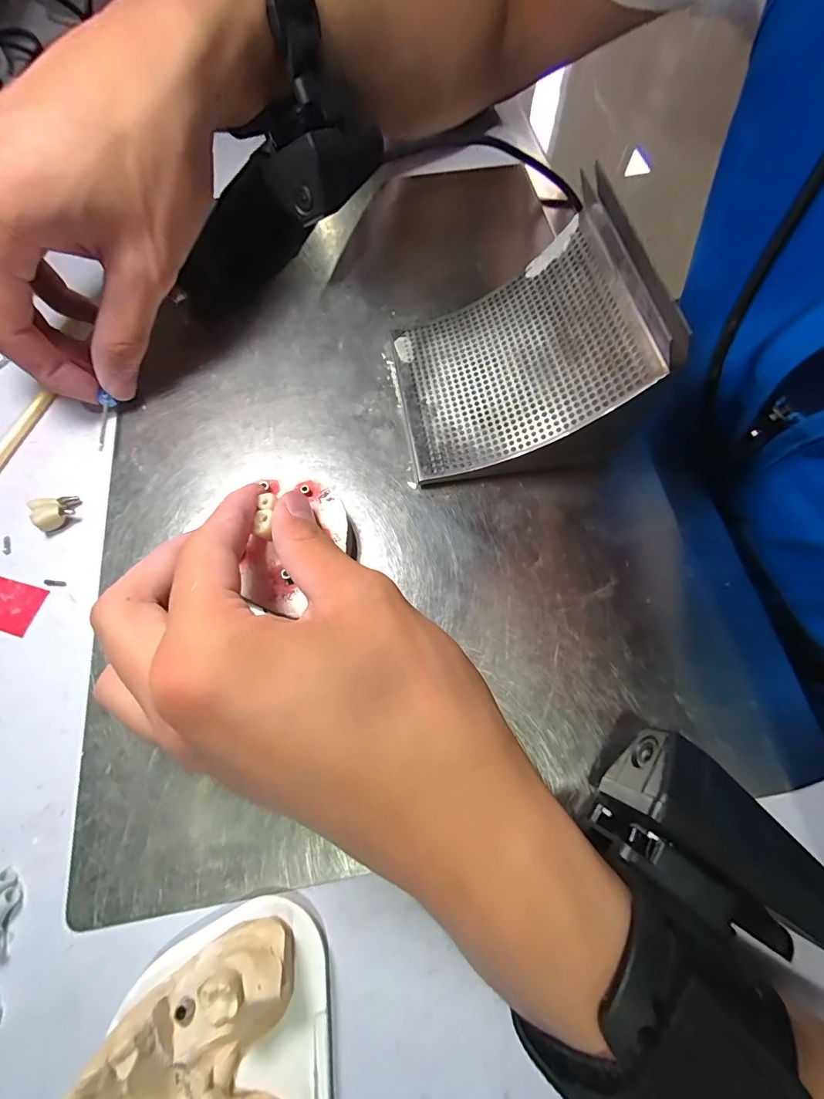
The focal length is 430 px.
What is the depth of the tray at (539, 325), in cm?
20.2
